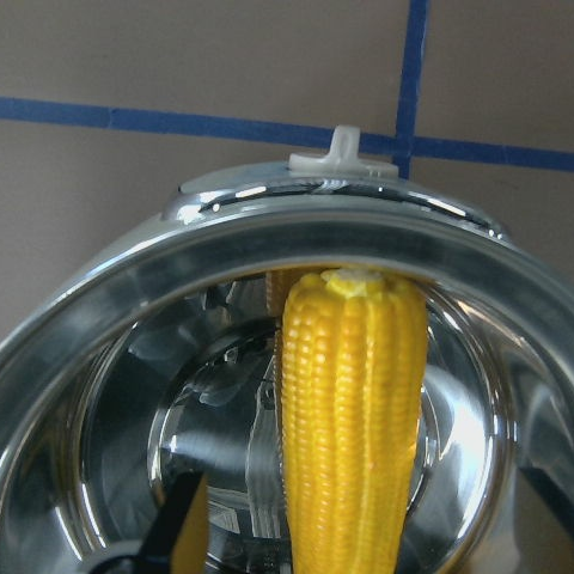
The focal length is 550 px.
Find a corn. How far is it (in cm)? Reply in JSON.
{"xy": [354, 337], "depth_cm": 18.7}
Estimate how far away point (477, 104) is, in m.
0.28
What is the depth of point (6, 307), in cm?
27.1
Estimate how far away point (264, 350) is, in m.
0.25
